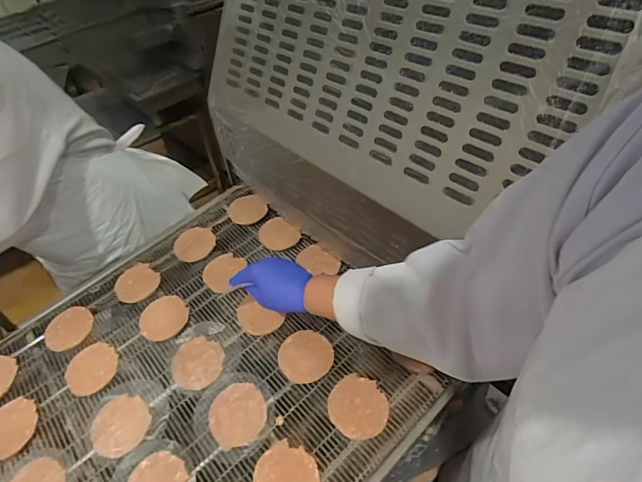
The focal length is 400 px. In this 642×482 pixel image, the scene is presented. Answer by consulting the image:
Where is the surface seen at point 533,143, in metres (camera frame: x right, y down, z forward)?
(0.219, -0.101, 0.413)

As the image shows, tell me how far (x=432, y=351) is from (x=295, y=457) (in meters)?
0.26

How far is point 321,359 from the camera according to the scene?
2.081ft

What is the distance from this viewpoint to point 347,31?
0.55 meters

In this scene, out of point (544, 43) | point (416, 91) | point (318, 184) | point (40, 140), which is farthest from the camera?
point (40, 140)

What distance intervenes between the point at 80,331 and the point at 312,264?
437mm

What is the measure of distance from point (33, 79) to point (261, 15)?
0.44 meters

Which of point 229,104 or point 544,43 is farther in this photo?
point 229,104

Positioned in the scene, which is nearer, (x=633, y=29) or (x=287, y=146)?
(x=633, y=29)

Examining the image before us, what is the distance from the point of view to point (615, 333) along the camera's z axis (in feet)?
0.63

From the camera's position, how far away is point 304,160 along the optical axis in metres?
0.63

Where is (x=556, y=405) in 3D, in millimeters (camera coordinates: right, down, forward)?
(128, 89, 218)

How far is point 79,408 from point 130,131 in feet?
2.21

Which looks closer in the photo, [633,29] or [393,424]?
[633,29]

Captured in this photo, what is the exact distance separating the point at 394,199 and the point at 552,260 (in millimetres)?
291

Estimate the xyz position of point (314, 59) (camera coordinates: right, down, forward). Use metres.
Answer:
(-0.009, -0.271, 0.599)

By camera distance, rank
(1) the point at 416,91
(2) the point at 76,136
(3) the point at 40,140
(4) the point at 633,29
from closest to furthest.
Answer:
(4) the point at 633,29 → (1) the point at 416,91 → (3) the point at 40,140 → (2) the point at 76,136

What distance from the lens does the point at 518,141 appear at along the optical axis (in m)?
0.42

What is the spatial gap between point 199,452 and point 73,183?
59.0 cm

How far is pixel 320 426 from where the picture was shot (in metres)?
0.58

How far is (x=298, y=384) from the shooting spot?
0.62 meters

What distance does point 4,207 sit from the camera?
66.2 centimetres

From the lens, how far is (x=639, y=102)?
0.677 ft
